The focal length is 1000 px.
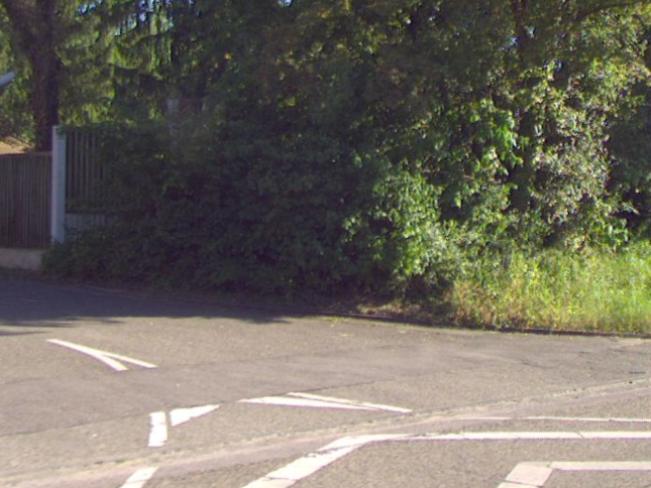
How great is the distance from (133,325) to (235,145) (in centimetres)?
316

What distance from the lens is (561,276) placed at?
14.8 m

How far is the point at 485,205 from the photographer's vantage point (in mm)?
15686

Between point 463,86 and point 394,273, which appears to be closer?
point 394,273

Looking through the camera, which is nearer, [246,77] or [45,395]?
[45,395]

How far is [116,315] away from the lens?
1295 centimetres

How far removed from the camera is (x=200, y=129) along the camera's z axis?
46.4ft

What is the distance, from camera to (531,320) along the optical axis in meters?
14.5

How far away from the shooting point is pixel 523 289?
600 inches

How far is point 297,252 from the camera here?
46.8 ft

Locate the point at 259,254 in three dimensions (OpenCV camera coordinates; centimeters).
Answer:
(-108, 17, 1616)

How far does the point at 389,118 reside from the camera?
15.1 metres

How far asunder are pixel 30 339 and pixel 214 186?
466cm

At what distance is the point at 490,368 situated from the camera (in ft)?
36.5

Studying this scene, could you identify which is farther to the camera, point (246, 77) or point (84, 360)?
point (246, 77)

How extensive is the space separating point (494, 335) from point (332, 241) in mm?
2586

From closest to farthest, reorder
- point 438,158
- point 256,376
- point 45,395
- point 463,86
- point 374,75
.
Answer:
point 45,395 < point 256,376 < point 374,75 < point 438,158 < point 463,86

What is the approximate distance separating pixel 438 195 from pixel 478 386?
5.64 metres

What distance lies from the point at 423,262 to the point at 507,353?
294 cm

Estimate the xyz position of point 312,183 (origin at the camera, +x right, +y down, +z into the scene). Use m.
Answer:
(-0.20, -0.82, 13.85)

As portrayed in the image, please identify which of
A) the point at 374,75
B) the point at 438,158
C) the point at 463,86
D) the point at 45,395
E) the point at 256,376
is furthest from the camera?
the point at 463,86

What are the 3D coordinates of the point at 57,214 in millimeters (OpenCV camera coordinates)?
(-4720, -512, 17313)

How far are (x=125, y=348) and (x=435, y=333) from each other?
4541mm
